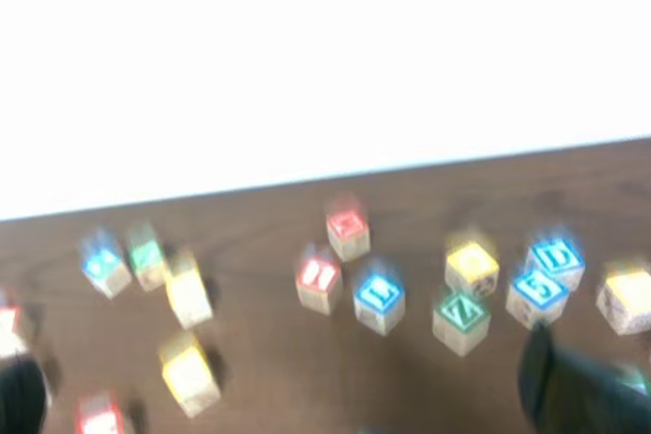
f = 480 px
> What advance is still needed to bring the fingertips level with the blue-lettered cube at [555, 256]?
about 0.259 metres
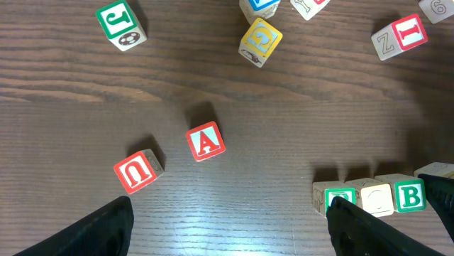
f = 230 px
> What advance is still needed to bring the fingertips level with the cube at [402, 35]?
about 0.170 metres
